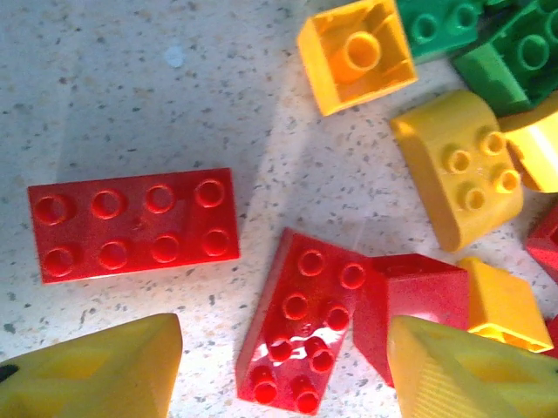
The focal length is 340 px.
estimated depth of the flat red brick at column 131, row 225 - 10.8 cm.
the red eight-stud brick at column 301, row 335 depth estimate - 11.9 cm.
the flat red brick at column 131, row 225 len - 6.2 cm.
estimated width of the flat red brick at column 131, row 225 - 3.0 cm.
